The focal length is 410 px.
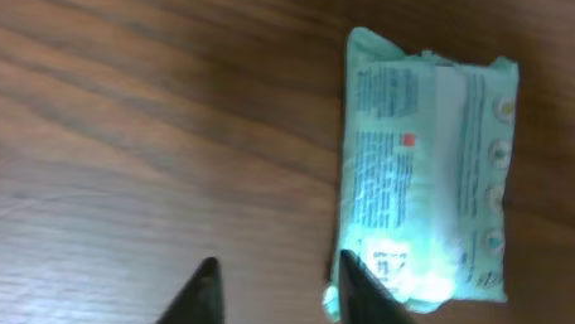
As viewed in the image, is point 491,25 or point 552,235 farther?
point 552,235

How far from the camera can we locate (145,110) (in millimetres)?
170

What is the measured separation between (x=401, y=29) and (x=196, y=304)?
174 millimetres

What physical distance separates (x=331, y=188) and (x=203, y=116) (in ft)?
0.224

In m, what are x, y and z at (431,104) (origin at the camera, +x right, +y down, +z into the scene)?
(0.064, -0.026, 0.184)

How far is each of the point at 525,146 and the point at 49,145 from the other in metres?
0.234

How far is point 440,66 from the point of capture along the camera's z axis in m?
0.187

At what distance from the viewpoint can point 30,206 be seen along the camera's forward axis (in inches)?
6.32

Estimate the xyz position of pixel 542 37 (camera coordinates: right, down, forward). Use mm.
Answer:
(139, -68, 225)

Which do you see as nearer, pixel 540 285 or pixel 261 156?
pixel 261 156

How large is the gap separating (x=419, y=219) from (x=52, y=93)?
6.51 inches

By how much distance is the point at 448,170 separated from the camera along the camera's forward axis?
189mm

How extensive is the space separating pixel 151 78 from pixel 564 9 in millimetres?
224

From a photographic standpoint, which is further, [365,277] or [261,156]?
[261,156]

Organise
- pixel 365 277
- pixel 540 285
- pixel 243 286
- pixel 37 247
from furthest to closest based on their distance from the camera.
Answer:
pixel 540 285 > pixel 243 286 > pixel 37 247 > pixel 365 277

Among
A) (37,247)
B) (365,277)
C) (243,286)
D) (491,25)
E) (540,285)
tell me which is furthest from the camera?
(540,285)

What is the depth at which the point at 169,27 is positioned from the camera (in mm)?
170

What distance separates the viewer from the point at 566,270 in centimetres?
23.9

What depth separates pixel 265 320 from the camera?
0.192 metres

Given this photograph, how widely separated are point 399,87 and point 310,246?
0.083 metres

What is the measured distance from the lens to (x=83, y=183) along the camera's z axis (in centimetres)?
16.5

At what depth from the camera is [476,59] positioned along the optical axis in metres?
0.214

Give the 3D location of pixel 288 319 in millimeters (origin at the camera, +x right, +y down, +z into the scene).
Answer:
(0, 73, 195)
